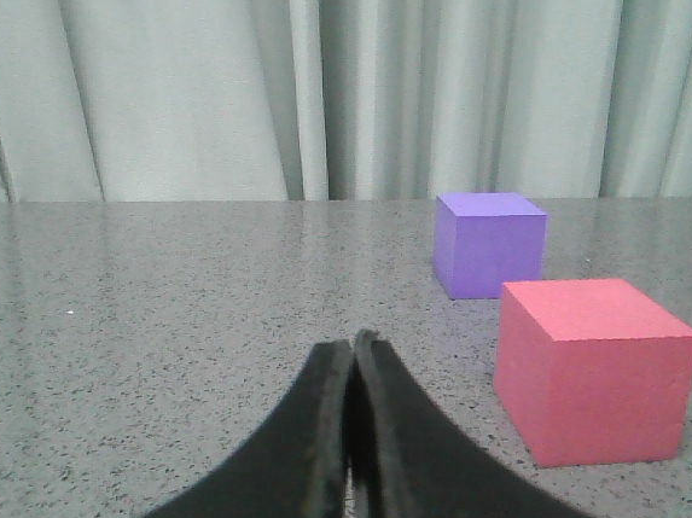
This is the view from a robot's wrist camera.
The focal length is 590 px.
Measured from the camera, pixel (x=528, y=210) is 0.397 m away.
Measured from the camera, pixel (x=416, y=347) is 0.342 m away.
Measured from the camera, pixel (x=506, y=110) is 0.665 m away.
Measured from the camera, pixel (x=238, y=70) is 0.602 m away.
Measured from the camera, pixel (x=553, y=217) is 0.590 m away.
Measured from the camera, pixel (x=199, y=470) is 0.246 m away.
